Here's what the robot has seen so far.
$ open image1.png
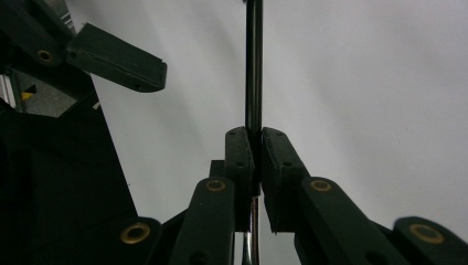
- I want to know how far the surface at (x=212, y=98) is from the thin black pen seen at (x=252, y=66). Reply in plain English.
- A string stretched from the surface at (x=212, y=98) to the thin black pen seen at (x=252, y=66) would measure 0.115 m.
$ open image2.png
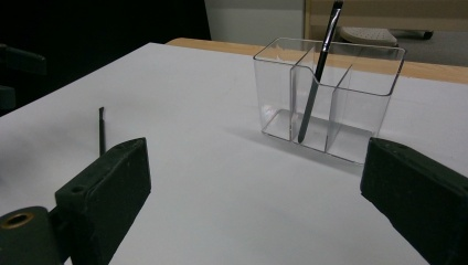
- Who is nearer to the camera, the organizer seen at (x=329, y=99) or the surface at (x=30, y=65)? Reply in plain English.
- Looking at the organizer seen at (x=329, y=99) and the surface at (x=30, y=65), the camera sits closer to the organizer seen at (x=329, y=99).
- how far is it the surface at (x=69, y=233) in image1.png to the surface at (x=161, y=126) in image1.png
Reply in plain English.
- distance from the surface at (x=69, y=233) in image1.png to the surface at (x=161, y=126) in image1.png is roughly 0.129 m
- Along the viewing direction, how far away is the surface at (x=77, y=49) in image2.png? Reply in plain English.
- From the lens, the surface at (x=77, y=49) in image2.png is about 1.180 m away.
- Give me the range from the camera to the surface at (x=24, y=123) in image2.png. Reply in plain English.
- The surface at (x=24, y=123) in image2.png lies at roughly 0.422 m from the camera.
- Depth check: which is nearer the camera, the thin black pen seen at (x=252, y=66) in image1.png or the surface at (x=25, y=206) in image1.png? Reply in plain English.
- Comparing how far the thin black pen seen at (x=252, y=66) in image1.png and the surface at (x=25, y=206) in image1.png are from the camera, the nearer is the thin black pen seen at (x=252, y=66) in image1.png.
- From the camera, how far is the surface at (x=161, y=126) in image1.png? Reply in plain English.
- Measured from the camera, the surface at (x=161, y=126) in image1.png is 0.204 m away.
